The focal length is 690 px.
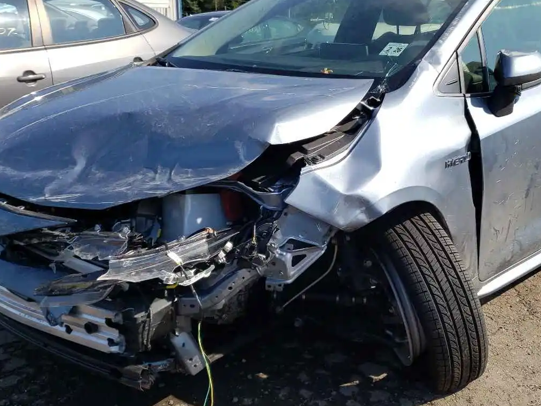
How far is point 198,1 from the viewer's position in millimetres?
51097

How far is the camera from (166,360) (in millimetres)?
2317

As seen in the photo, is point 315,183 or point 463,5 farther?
point 463,5

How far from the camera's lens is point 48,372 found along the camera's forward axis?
9.81 feet

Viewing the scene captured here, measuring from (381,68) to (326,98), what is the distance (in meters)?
0.44

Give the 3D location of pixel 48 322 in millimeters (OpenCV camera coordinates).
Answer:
(-765, 411, 2422)

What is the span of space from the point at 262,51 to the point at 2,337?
6.04ft

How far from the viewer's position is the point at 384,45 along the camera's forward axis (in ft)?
9.81

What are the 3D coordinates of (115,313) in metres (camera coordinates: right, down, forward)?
(-0.48, 0.35, 2.19)

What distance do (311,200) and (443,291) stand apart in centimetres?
63

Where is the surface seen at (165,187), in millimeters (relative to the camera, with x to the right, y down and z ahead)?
(-340, -50, 2261)

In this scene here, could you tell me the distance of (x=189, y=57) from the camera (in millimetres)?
3600

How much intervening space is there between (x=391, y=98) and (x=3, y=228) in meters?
1.44

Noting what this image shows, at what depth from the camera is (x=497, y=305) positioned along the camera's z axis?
3.53 meters

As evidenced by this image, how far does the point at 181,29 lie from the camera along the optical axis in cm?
660

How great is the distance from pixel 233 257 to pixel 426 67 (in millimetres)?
1109

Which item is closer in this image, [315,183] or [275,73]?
[315,183]

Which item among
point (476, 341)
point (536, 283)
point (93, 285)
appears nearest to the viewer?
point (93, 285)

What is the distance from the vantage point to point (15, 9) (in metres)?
5.39

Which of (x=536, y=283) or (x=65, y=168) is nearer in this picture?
(x=65, y=168)

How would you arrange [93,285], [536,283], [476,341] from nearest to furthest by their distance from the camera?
[93,285], [476,341], [536,283]

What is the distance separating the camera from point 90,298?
2.16 m

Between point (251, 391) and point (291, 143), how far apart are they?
1.06 metres
